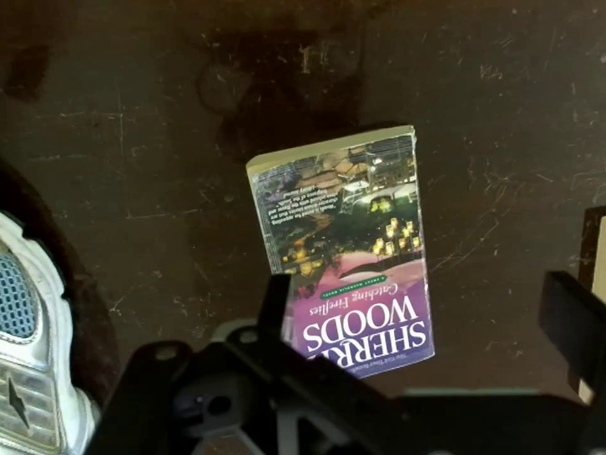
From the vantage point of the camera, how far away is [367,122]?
303 millimetres

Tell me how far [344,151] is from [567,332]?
167 mm

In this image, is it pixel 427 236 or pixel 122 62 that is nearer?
pixel 122 62

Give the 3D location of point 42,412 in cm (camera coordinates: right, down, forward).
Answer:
(-15.4, 11.1, 28.6)

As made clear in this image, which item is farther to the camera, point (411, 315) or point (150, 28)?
point (411, 315)

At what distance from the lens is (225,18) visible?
0.274m

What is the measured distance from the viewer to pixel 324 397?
85 millimetres

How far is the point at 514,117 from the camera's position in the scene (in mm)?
311

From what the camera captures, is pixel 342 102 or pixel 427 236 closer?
pixel 342 102

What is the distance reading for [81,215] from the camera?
0.308 meters

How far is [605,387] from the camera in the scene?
0.277 feet

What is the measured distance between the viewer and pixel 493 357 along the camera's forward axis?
385 mm

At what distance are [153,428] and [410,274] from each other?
0.808 ft

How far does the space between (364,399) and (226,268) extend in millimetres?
254

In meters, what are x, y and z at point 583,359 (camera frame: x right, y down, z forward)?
(0.081, 0.038, 0.128)

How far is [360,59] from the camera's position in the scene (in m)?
0.288

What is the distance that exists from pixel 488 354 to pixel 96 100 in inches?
13.71

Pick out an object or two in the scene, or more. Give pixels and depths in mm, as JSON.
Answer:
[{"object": "dark book", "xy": [349, 246], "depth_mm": 294}]
